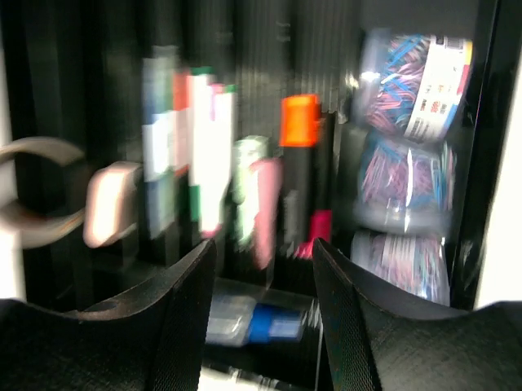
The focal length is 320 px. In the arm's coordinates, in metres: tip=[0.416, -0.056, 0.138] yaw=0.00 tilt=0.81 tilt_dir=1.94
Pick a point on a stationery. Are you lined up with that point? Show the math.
Stationery: at (210, 164)
Spot straight below the gripper: (314, 206)
Offset right in the image ≈ -0.092 m
Offset up in the image ≈ 0.031 m
Image right, in the arm's axes = (cos(yaw), sin(yaw)) = (cos(0.00), sin(0.00)) = (1.000, 0.000)
Image up, in the arm's axes = (-sin(yaw), cos(yaw)) = (0.000, 1.000)
Move = offset right × image right + offset up × image up = -0.092 × (1.000, 0.000) + 0.031 × (0.000, 1.000) = (-0.092, 0.031) m
Goal = tip + move = (0.416, -0.056) + (-0.092, 0.031) = (0.324, -0.025) m
Distance to move = √((-0.092)² + 0.031²) = 0.097 m
Lined up (within 0.02 m)? 0.097 ≥ 0.02, so no
